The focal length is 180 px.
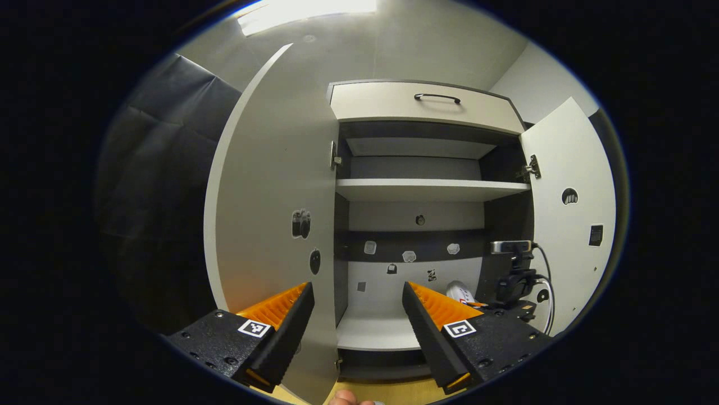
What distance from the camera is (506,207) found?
40.8cm

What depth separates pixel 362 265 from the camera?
25.54 inches

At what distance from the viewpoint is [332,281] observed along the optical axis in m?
0.33

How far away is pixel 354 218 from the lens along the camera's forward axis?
2.211 feet

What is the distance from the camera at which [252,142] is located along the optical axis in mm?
111

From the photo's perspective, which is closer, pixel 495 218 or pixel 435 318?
pixel 435 318

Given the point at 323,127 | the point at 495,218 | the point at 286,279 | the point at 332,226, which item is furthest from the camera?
the point at 495,218

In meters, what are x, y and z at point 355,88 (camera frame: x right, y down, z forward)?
(-0.009, -0.330, 0.361)

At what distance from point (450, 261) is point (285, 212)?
0.63 m

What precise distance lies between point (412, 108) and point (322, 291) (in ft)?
1.46

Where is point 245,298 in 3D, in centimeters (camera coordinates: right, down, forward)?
(-8.0, 7.6, 9.1)

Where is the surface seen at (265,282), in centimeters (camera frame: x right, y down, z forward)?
(-7.7, 7.3, 12.2)

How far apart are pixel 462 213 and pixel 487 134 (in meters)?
0.36

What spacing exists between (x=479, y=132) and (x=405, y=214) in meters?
0.41

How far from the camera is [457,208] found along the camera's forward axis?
0.60m

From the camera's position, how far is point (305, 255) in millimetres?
210

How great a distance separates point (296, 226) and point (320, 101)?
226mm

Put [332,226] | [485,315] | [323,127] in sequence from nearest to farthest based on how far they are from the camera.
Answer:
[485,315], [323,127], [332,226]

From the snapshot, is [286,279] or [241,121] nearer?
[241,121]

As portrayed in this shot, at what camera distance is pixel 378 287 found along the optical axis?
0.63 meters

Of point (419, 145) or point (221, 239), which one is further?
point (419, 145)

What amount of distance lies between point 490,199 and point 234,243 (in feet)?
2.12

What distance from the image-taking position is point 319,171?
26.9 cm
